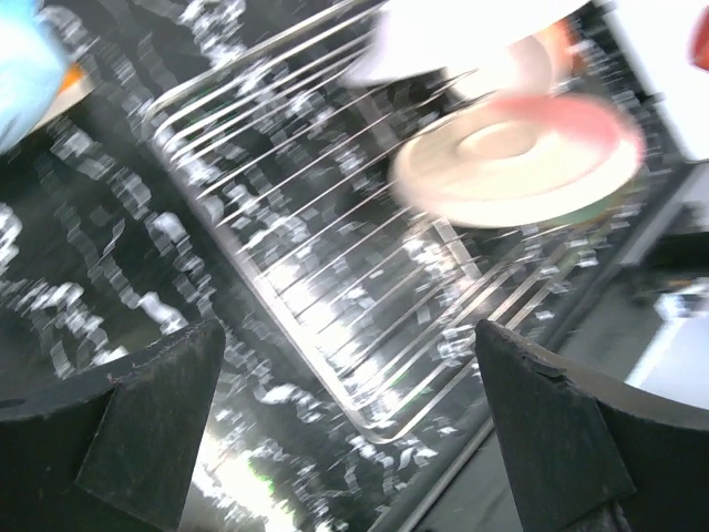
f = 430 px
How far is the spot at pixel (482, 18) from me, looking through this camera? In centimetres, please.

32

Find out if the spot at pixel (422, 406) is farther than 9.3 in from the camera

yes

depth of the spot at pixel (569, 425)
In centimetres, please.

9

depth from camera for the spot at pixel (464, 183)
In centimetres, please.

36

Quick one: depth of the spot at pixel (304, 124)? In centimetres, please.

45

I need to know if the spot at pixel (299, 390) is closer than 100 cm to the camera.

yes

